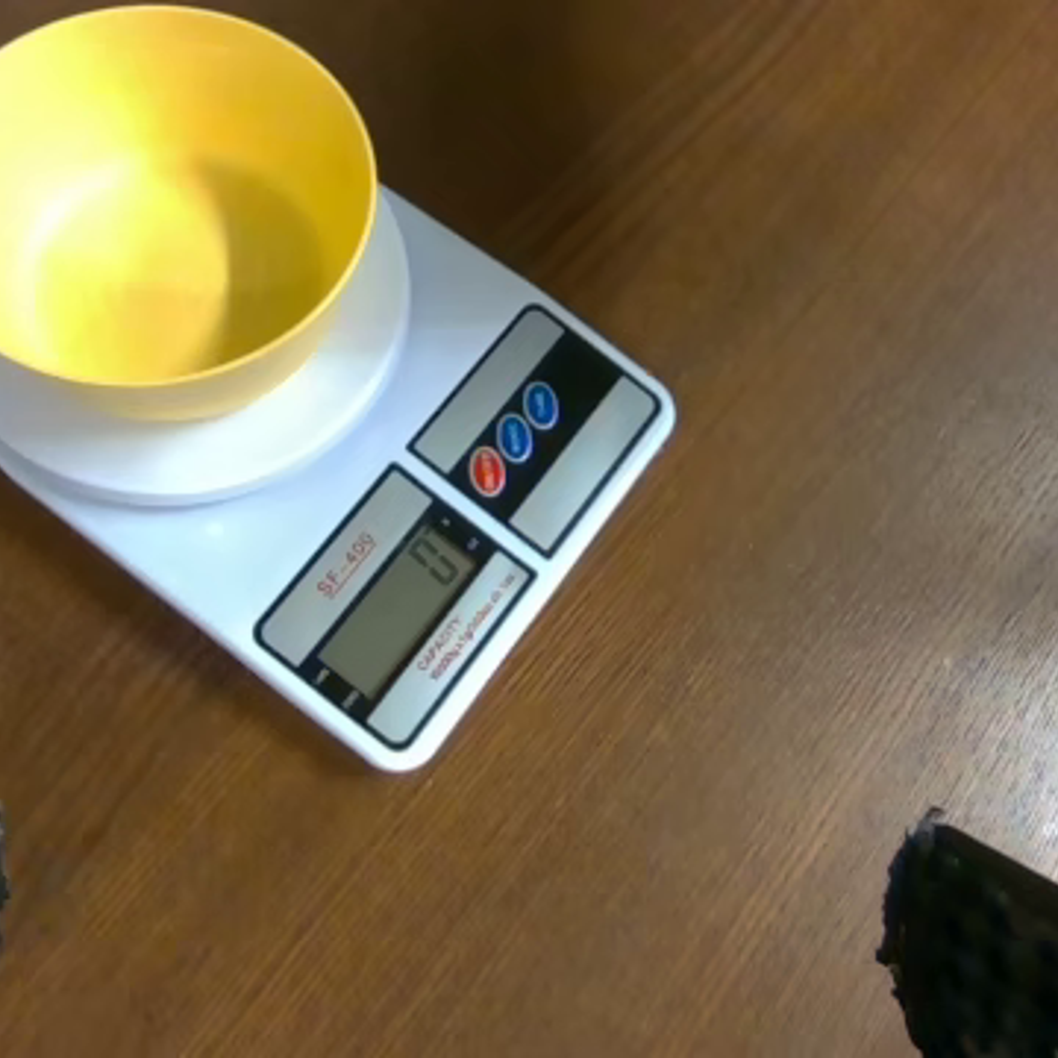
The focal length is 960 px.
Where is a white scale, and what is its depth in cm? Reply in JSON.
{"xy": [357, 524], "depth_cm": 28.6}
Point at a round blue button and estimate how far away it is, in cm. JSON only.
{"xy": [539, 398], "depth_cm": 30.6}
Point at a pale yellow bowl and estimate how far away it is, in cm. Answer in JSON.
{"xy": [148, 186], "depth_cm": 29.7}
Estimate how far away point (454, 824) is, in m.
0.281
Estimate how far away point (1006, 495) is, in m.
0.328
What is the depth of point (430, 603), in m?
0.284
